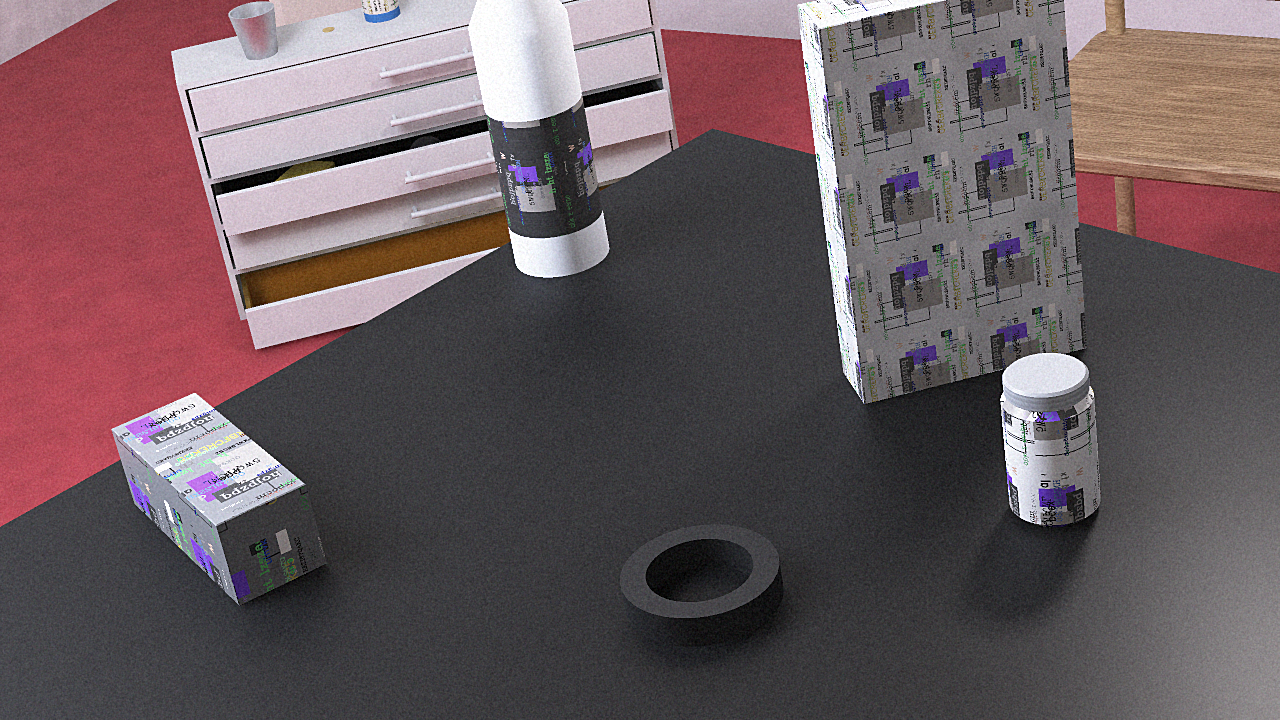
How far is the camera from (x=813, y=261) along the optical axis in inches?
79.16

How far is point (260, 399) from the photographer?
1.945 meters

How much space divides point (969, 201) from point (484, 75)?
19.07 inches

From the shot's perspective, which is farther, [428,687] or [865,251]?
[865,251]

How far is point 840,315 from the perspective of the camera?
1.791 m

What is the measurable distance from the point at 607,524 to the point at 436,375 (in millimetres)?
305

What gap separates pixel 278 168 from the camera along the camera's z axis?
396.2 centimetres

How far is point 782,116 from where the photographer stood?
4.356 meters

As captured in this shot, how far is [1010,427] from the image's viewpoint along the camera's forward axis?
157.2 centimetres

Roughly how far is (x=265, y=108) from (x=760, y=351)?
2.066 metres

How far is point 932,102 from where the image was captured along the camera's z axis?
5.504 feet

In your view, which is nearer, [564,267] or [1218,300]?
[1218,300]

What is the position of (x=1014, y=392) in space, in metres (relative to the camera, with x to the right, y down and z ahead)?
(0.257, 0.022, 1.556)

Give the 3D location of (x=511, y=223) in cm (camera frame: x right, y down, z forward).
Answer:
(-11.7, -12.4, 205.9)

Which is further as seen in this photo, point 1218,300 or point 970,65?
point 1218,300

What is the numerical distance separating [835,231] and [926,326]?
0.350 feet

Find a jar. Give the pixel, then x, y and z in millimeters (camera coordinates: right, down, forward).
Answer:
(1050,440), at (282, 55, 1557)

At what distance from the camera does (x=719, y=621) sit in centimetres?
153.3
